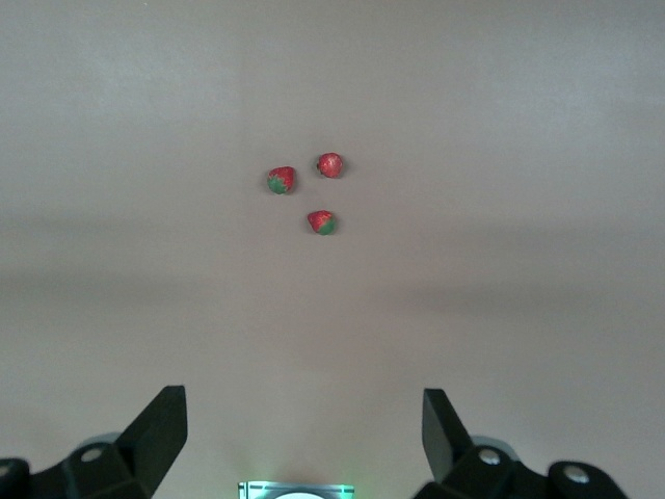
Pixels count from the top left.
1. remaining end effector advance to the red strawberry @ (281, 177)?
approx. 35.3cm
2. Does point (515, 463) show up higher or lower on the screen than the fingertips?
lower
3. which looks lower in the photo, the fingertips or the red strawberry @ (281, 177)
the fingertips
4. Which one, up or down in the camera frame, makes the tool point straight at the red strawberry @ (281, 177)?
up
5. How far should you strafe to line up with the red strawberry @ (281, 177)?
left 5.3cm
